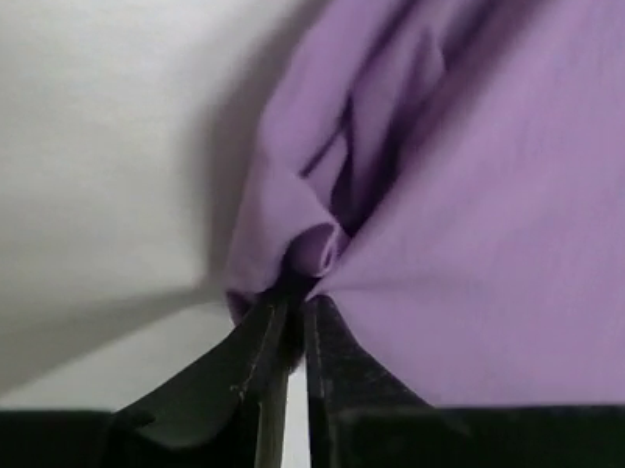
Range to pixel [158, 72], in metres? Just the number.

0.122

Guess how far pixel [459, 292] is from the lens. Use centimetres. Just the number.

18.8

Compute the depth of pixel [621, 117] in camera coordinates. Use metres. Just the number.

0.207

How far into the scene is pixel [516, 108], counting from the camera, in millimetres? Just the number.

167

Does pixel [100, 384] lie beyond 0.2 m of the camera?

nope

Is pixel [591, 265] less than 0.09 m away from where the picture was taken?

nope

